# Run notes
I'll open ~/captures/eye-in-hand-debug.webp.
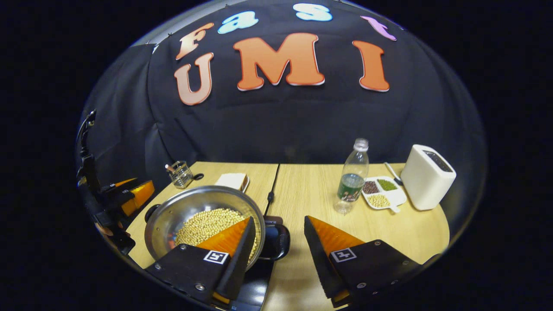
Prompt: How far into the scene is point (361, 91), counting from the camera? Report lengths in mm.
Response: 434

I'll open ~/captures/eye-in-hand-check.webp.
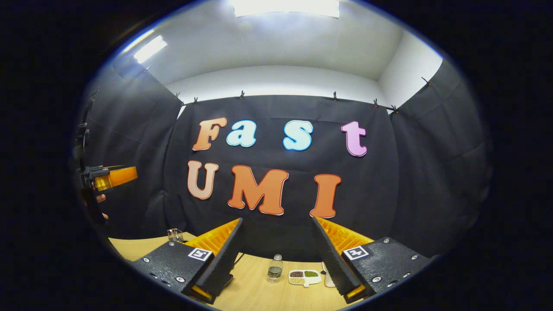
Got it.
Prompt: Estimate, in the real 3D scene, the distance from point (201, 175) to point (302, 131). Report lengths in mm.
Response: 756

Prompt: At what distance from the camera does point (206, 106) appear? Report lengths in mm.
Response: 1068

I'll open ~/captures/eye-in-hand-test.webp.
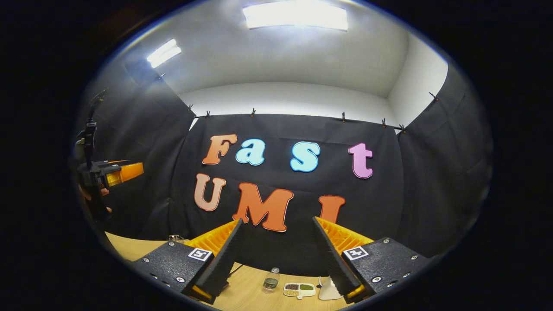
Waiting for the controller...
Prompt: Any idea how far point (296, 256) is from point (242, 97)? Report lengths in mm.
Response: 2427

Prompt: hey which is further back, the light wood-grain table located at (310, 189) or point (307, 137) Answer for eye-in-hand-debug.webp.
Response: point (307, 137)

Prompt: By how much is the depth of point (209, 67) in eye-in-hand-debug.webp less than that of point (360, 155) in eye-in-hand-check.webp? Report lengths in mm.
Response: 363

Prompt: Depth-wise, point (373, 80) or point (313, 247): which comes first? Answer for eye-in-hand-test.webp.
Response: point (313, 247)

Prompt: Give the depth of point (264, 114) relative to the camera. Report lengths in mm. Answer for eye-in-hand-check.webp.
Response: 961

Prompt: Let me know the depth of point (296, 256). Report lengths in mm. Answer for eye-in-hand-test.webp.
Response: 632

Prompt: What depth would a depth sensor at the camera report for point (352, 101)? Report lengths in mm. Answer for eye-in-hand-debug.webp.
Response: 471

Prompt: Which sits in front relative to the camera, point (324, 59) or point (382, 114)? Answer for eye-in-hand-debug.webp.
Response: point (324, 59)

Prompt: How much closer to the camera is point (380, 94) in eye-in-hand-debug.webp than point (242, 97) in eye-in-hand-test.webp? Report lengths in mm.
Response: 1642

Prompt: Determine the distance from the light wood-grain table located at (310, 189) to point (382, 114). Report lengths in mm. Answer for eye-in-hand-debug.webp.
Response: 508

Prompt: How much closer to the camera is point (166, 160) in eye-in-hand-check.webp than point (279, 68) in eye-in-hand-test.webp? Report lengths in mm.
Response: 1058

